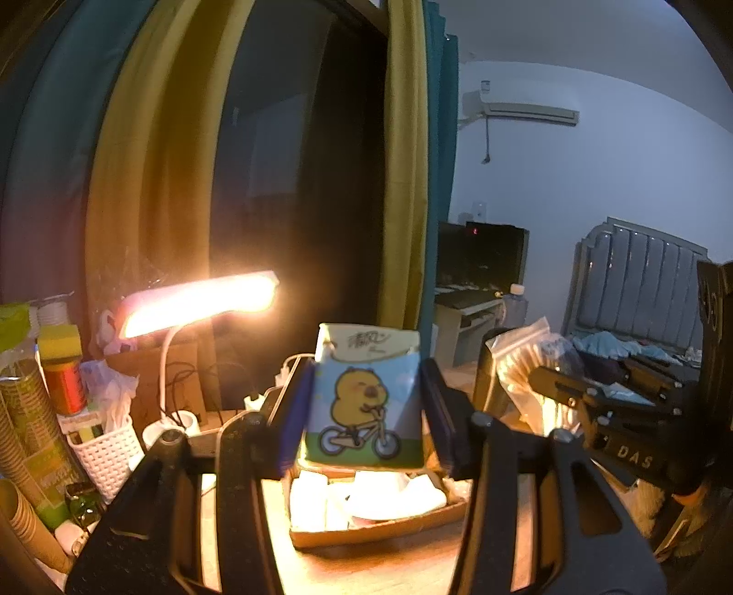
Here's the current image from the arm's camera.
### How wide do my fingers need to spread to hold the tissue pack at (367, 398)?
4.2 cm

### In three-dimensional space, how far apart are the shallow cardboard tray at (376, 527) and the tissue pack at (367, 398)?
21.4 cm

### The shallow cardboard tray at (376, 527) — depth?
20.5 cm

